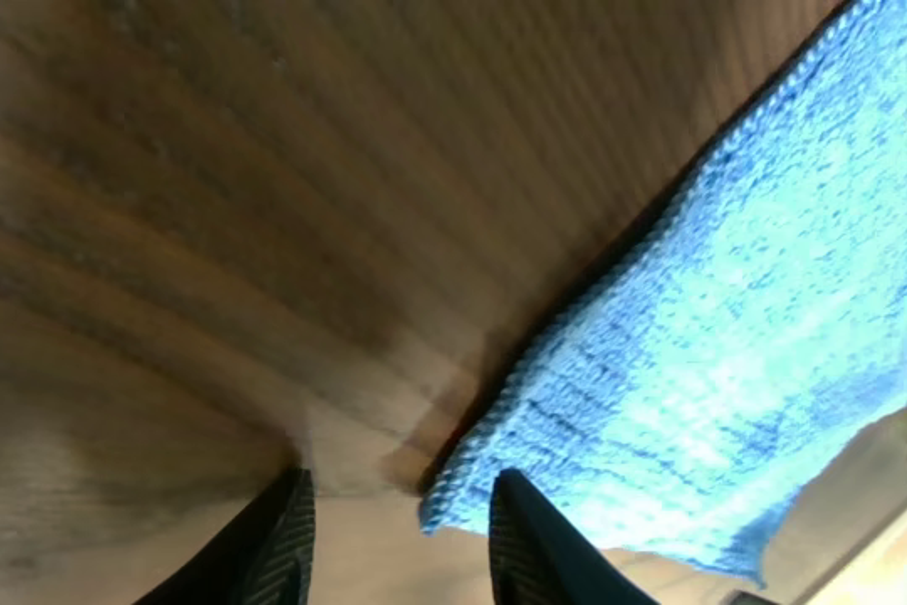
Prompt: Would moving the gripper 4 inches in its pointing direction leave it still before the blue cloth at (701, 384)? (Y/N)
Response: N

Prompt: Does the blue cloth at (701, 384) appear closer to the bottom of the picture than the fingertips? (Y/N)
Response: N

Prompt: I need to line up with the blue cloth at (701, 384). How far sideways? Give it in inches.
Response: 3.4 inches to the right

